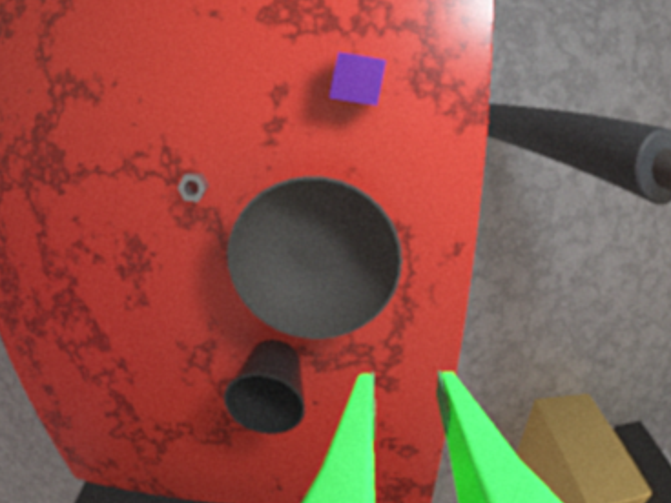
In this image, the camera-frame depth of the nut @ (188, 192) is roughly 39.3 cm.
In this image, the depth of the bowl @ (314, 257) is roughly 41.7 cm.
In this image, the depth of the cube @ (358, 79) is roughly 31.9 cm.
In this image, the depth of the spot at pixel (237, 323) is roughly 45.4 cm.
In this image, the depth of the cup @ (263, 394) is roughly 45.5 cm.
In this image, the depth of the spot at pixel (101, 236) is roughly 42.1 cm.
